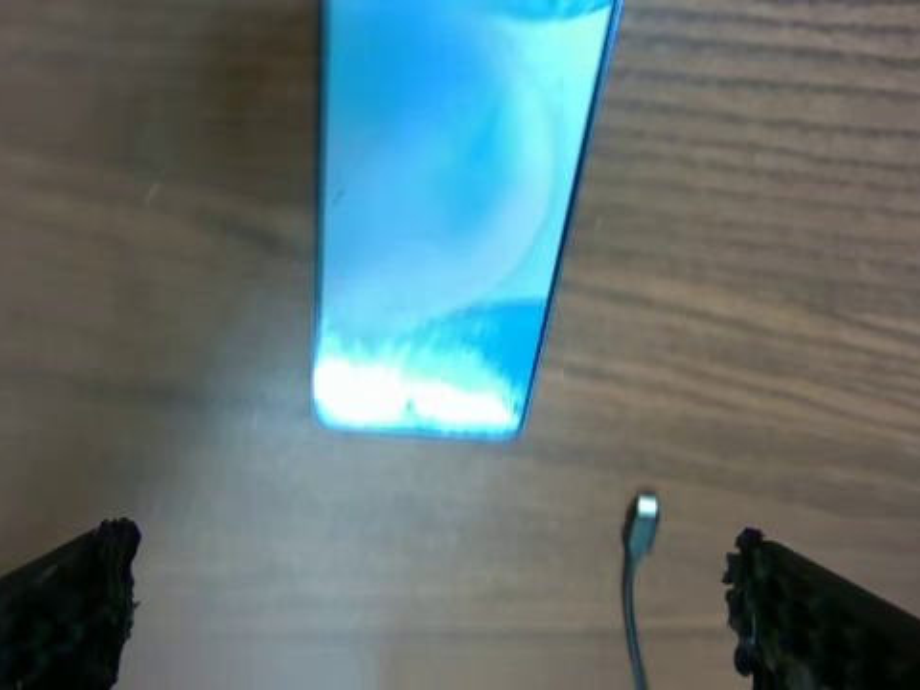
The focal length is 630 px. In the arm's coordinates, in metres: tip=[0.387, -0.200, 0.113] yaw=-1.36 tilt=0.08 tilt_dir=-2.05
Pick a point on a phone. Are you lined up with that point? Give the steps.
Phone: pixel (460, 77)
Going straight down, the gripper lands at: (418, 278)
Offset right in the picture: about 0.011 m
Offset up in the picture: about 0.058 m
Picture right, in the arm's axes = (cos(yaw), sin(yaw)) = (cos(-1.36), sin(-1.36)) = (0.209, -0.978)
Picture up, in the arm's axes = (-sin(yaw), cos(yaw)) = (0.978, 0.209)
Move = offset right * picture right + offset up * picture up = 0.011 * (0.209, -0.978) + 0.058 * (0.978, 0.209) = (0.059, 0.001) m
New position = tip + move = (0.387, -0.200) + (0.059, 0.001) = (0.446, -0.199) m
Distance to move = sqrt(0.059^2 + 0.001^2) = 0.059 m
Lined up (within 0.02 m)? 0.059 >= 0.02, so no
